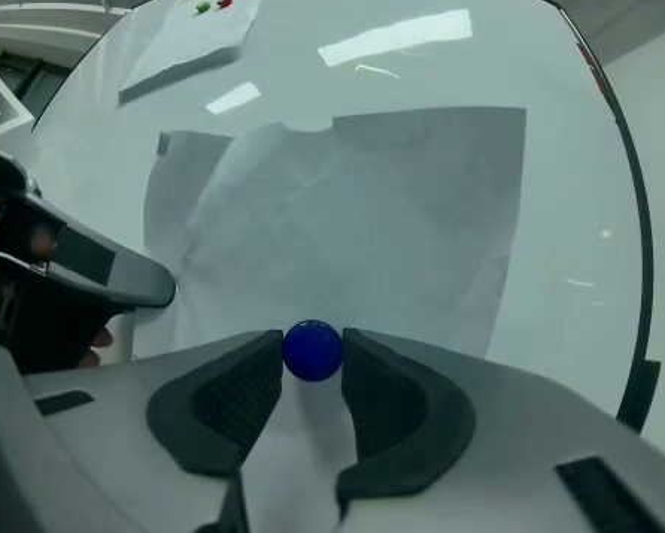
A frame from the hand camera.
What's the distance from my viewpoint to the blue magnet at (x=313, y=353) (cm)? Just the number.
11.2

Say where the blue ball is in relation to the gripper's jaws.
Between the two jaw tips

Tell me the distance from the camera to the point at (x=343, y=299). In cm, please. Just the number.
12.4

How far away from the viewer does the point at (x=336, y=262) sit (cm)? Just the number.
12.4

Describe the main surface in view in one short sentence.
It is a glossy white surface with a dark edge.

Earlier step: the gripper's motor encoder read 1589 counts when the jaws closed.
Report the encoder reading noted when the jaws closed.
1589 counts

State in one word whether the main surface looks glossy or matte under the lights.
Glossy

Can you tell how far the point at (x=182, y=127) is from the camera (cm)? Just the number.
15.2

